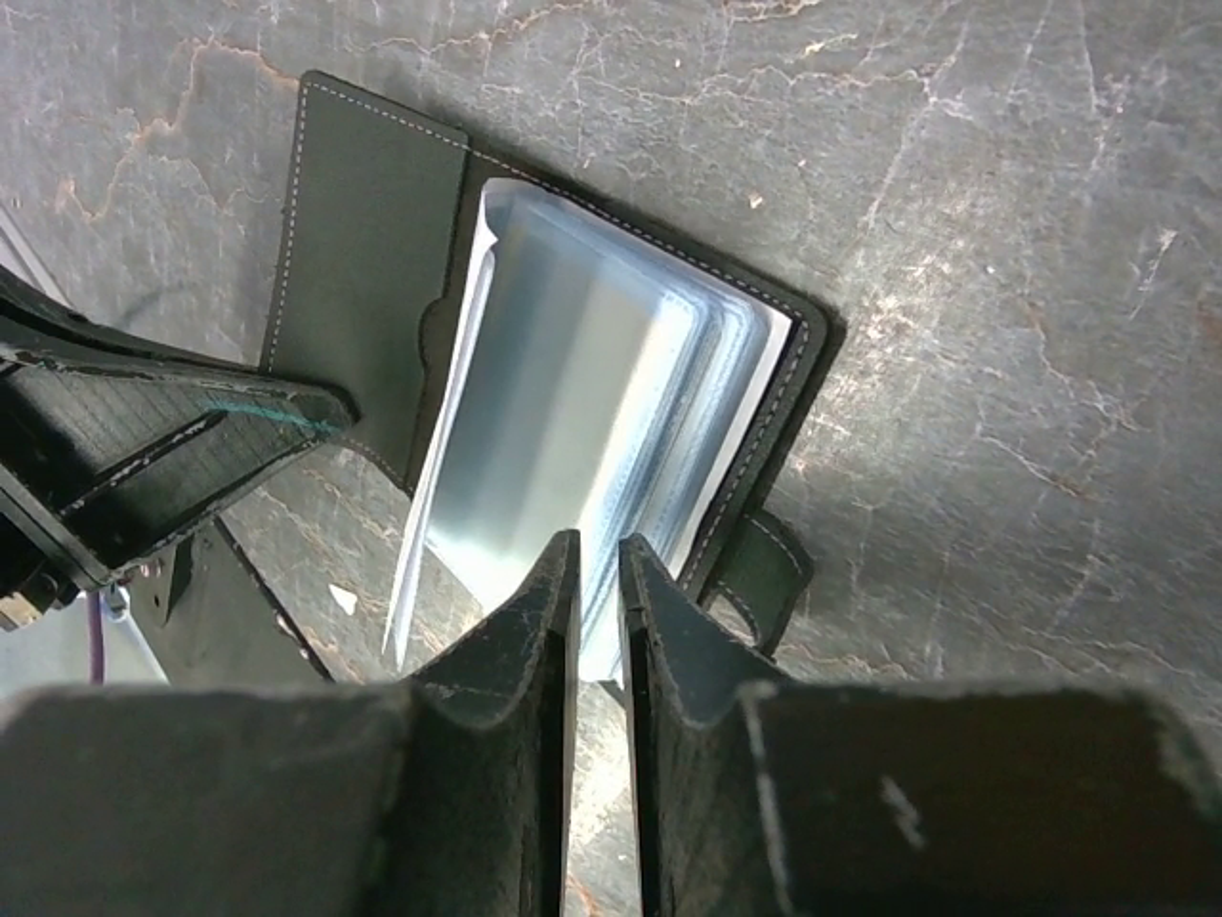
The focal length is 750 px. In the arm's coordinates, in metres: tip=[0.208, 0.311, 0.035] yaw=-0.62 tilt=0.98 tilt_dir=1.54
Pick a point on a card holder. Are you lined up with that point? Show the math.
Card holder: at (388, 182)
Where the gripper would land, going straight down: (667, 528)
Error right in the picture ≈ -0.082 m
Error up in the picture ≈ 0.086 m
Picture right, in the arm's axes = (cos(yaw), sin(yaw)) = (cos(-0.62), sin(-0.62)) = (0.814, -0.581)
Picture up, in the arm's axes = (-sin(yaw), cos(yaw)) = (0.581, 0.814)
Move = error right · picture right + error up · picture up = -0.082 · (0.814, -0.581) + 0.086 · (0.581, 0.814) = (-0.017, 0.118) m
New position = tip + move = (0.208, 0.311) + (-0.017, 0.118) = (0.191, 0.429) m
Distance to move = √((-0.017)² + 0.118²) = 0.119 m
Lined up (within 0.02 m)? 0.119 ≥ 0.02, so no
